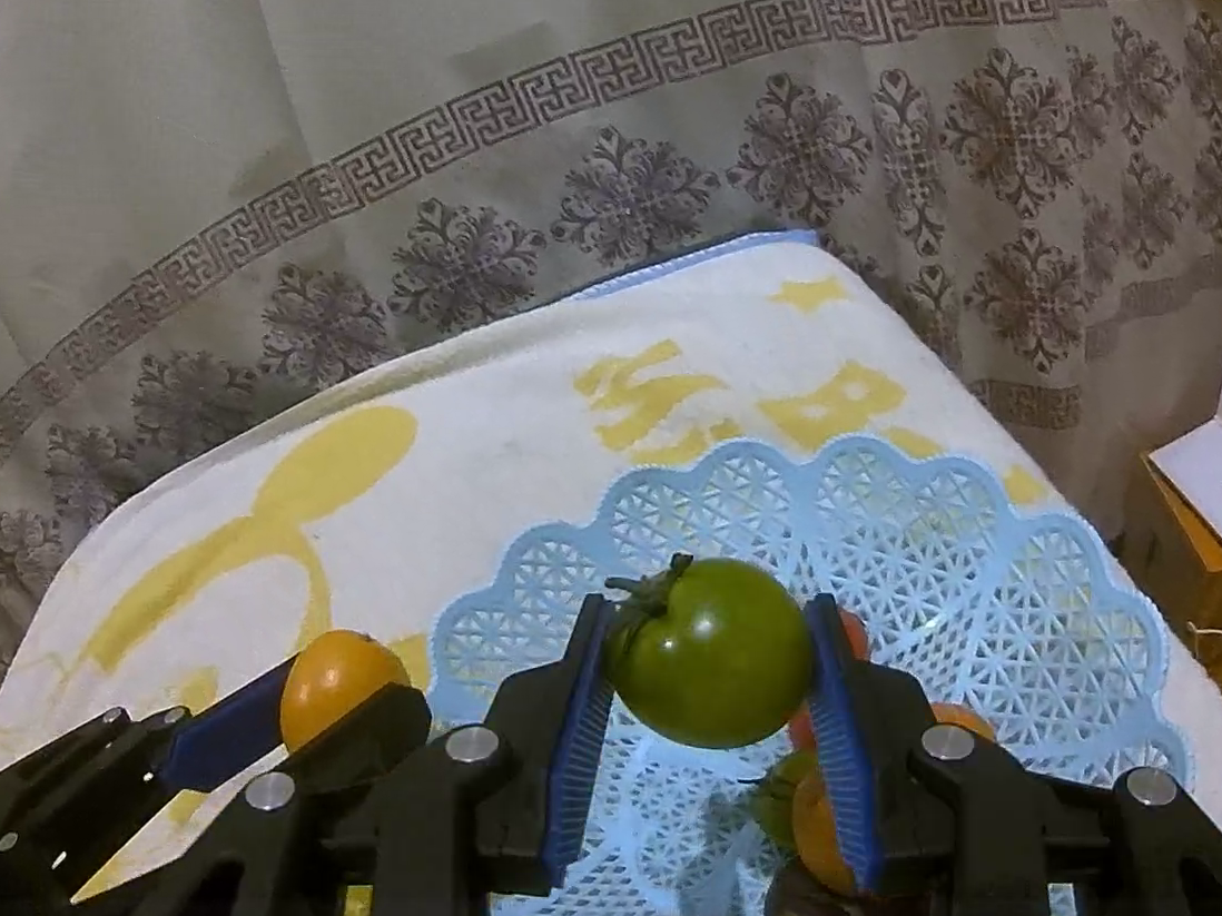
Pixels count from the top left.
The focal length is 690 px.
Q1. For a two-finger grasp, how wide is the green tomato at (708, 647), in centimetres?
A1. approx. 3 centimetres

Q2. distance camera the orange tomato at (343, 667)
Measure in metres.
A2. approx. 0.14 metres

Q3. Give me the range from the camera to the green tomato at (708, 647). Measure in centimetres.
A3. approx. 10 centimetres

